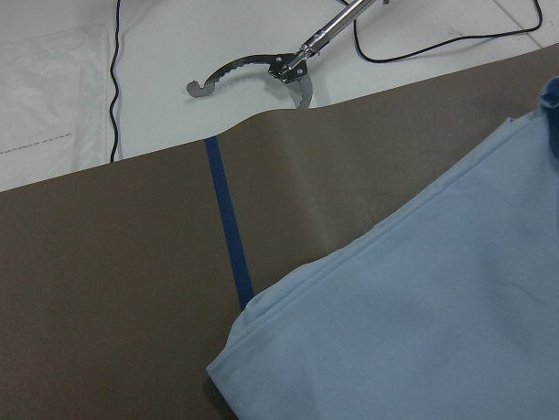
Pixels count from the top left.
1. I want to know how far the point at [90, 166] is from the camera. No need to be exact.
Its depth is about 19 inches.
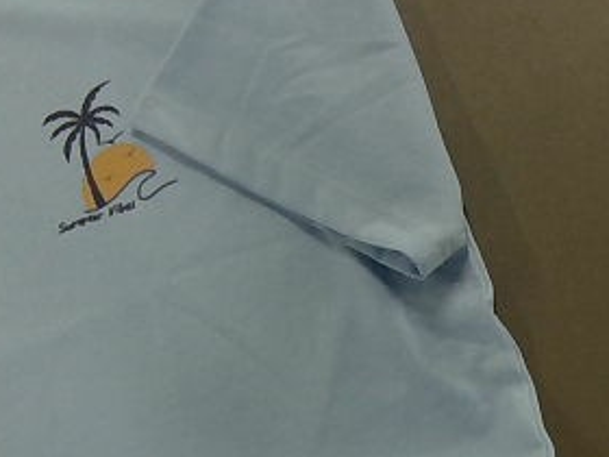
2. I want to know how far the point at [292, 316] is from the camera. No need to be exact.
Its depth is about 18 inches.
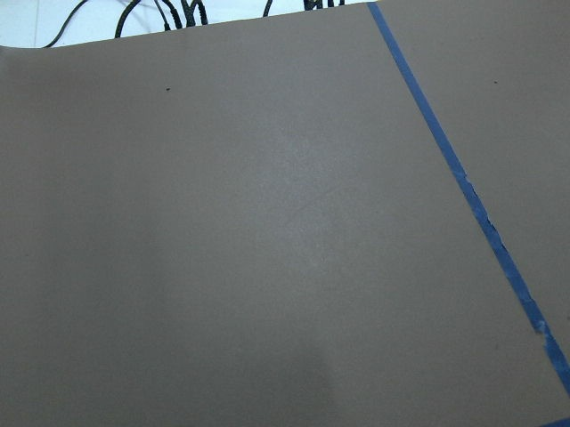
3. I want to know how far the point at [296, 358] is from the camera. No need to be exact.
Its depth is about 10 inches.
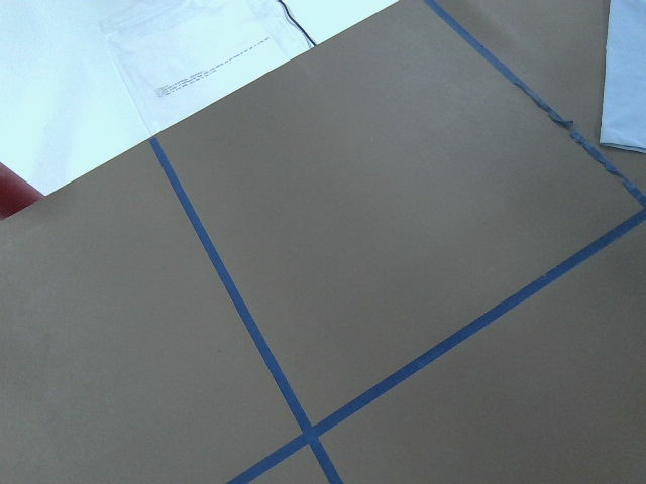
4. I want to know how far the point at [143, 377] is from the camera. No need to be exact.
Its depth is about 18 inches.
